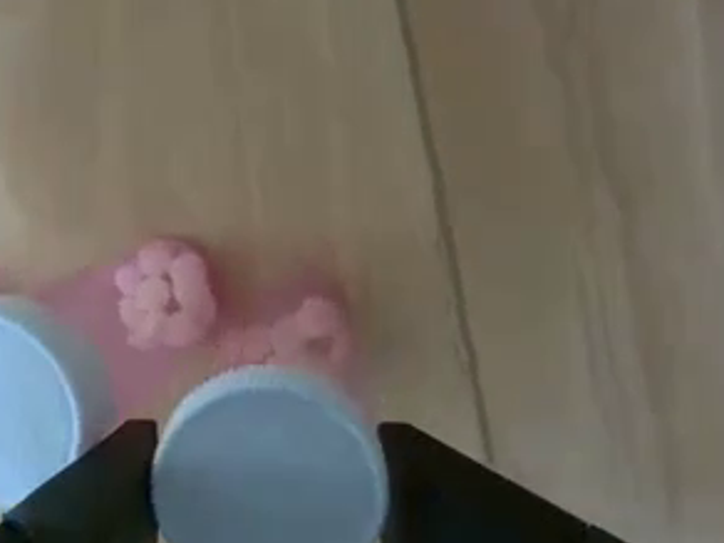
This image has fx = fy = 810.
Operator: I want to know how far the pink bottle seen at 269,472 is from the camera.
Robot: Roughly 87 mm from the viewpoint.
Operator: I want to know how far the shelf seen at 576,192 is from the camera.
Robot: Roughly 279 mm from the viewpoint.
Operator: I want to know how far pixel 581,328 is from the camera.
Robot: Roughly 288 mm from the viewpoint.
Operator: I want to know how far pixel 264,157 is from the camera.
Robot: Roughly 141 mm from the viewpoint.
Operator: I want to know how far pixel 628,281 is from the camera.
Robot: Roughly 282 mm from the viewpoint.
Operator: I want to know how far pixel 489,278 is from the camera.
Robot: Roughly 289 mm from the viewpoint.
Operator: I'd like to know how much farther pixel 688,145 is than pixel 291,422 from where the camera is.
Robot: 185 mm behind.
